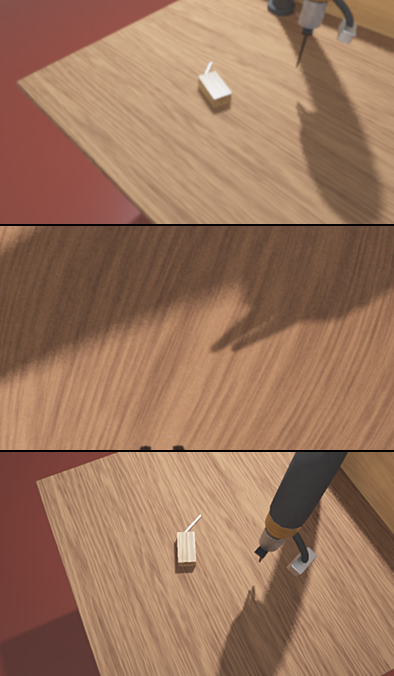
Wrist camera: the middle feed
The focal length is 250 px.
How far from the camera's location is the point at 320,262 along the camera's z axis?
0.176m

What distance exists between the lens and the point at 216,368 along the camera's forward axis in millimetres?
178

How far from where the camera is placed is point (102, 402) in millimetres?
168

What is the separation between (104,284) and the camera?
0.498ft

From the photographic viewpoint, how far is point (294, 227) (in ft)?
0.547

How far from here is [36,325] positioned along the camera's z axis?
148 mm

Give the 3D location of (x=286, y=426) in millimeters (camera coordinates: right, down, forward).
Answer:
(78, 75, 201)

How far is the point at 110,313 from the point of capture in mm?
156

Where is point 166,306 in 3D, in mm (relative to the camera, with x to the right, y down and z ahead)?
(-19, -20, 162)

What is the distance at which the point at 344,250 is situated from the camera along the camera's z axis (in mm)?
178

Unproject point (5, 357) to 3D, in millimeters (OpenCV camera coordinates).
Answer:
(-138, 15, 148)

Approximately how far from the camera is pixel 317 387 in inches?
7.82

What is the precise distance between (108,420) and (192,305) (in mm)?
102
